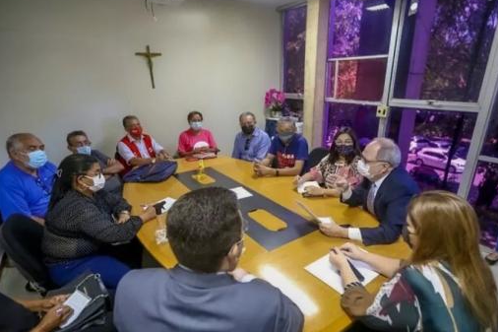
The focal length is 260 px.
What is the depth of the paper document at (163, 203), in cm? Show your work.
Edge pixels: (144, 209), (174, 197)
Physical size: about 22.6 cm
Size in pixels = sqrt((174 - 144)^2 + (209 - 197)^2) = 32 px
Distance from the camera = focal length * physical size / size in pixels = 260 * 22.6 / 32 = 183.6 cm
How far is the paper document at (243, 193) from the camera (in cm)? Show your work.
Edge pixels: (230, 189), (253, 195)
Physical size: about 18.5 cm
Size in pixels = sqrt((253 - 230)^2 + (195 - 189)^2) = 24 px
Distance from the camera = focal length * physical size / size in pixels = 260 * 18.5 / 24 = 200.4 cm
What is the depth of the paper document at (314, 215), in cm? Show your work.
Edge pixels: (297, 203), (333, 222)
Physical size: about 24.0 cm
Size in pixels = sqrt((333 - 297)^2 + (222 - 203)^2) = 41 px
Distance from the camera = focal length * physical size / size in pixels = 260 * 24.0 / 41 = 152.2 cm
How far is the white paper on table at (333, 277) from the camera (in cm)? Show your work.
Edge pixels: (304, 267), (379, 275)
Physical size: about 33.3 cm
Size in pixels = sqrt((379 - 304)^2 + (275 - 267)^2) = 75 px
Distance from the camera = focal length * physical size / size in pixels = 260 * 33.3 / 75 = 115.4 cm
